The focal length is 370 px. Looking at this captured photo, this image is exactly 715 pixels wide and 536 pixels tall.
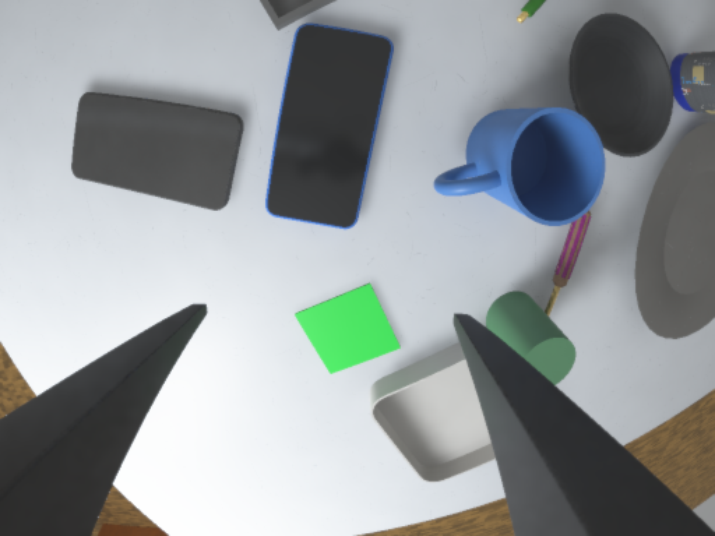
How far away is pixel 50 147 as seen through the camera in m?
0.247

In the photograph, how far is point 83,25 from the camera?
0.686 feet

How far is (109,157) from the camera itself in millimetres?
248

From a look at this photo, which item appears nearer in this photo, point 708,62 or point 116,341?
point 708,62

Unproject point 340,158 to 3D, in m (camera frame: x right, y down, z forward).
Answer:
(-0.012, -0.078, 0.257)

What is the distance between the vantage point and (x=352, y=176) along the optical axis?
263 mm

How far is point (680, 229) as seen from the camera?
0.935ft

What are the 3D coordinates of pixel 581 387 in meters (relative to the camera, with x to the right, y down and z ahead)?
(0.258, 0.138, 0.359)

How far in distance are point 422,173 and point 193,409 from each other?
13.01 inches

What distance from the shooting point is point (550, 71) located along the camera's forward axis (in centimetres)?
23.9

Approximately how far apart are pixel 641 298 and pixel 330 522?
48.9cm

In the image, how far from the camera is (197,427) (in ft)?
1.203

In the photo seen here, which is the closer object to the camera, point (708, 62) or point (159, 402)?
point (708, 62)

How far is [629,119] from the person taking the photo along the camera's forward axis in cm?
24.5

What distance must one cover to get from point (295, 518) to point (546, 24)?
2.086 feet

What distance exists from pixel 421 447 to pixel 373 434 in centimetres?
5.8
